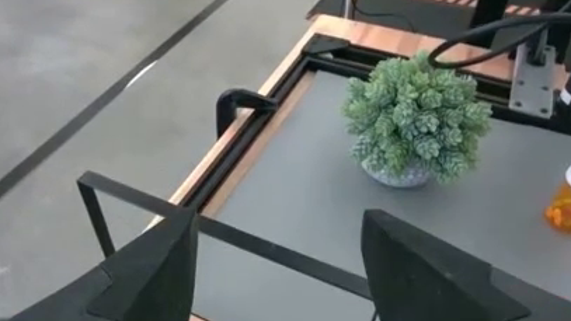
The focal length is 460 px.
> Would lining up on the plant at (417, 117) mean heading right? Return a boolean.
True
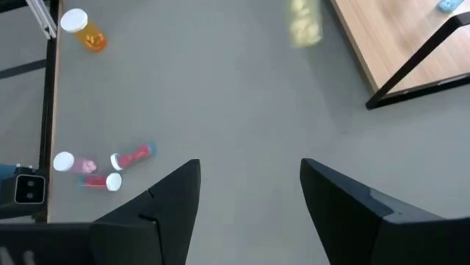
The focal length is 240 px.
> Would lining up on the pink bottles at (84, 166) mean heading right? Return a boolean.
False
